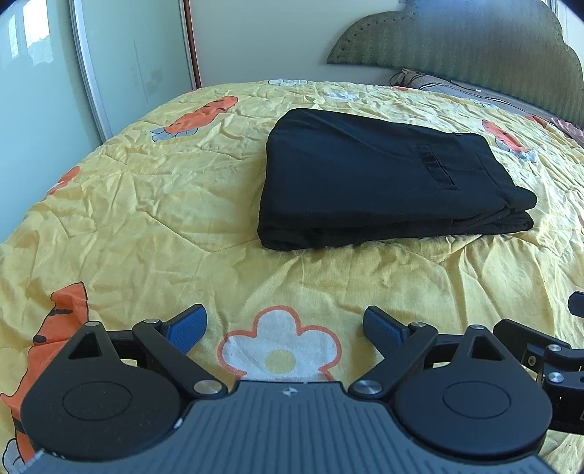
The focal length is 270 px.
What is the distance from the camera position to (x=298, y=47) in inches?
45.60

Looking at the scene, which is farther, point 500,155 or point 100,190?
point 500,155

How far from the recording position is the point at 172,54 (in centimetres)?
104.3

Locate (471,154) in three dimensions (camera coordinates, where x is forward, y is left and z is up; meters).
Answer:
(0.247, -0.209, 0.103)

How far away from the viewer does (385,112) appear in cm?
43.5

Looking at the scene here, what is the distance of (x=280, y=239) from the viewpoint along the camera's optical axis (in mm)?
187

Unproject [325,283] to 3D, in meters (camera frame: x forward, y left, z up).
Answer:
(0.172, -0.024, -0.025)

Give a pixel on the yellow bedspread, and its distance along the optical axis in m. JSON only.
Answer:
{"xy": [146, 204], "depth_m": 0.248}

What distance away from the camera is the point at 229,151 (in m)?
0.321

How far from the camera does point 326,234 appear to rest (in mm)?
189

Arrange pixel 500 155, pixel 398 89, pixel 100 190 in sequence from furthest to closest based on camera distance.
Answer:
pixel 398 89 > pixel 500 155 > pixel 100 190

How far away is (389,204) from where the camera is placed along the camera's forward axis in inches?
7.44

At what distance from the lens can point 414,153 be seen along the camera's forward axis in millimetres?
260

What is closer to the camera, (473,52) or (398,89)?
(398,89)

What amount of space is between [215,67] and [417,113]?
132.9cm

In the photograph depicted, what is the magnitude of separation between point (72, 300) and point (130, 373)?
5.84 inches

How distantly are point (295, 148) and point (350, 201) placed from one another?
0.088 meters

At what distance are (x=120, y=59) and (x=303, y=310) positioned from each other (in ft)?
3.730
